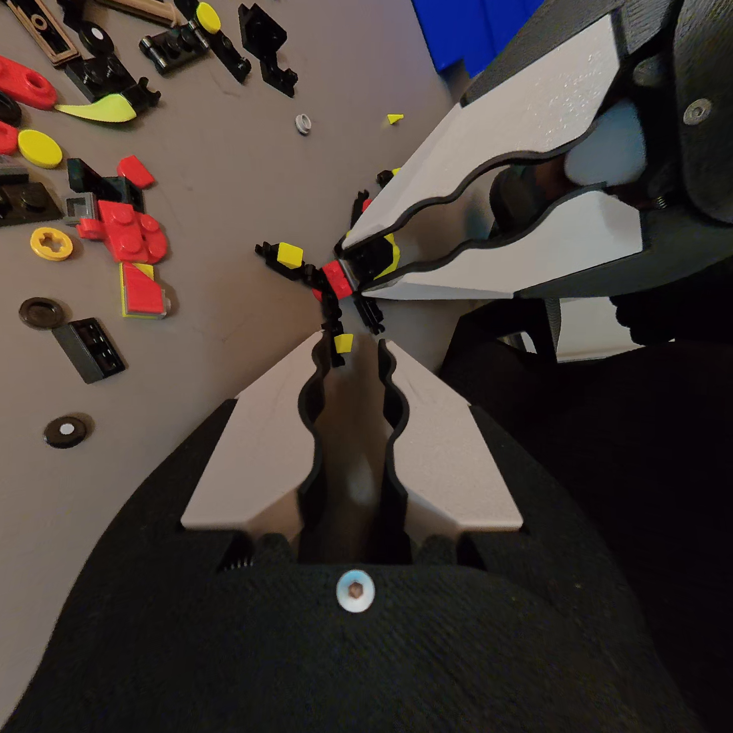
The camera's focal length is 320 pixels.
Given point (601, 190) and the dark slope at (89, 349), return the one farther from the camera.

point (601, 190)

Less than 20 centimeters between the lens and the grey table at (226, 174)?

yes

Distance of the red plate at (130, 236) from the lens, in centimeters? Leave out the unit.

9.0

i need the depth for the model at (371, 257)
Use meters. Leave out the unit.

0.153

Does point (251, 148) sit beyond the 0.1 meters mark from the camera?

yes

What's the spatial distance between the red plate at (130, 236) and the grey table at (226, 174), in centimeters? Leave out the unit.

5.3

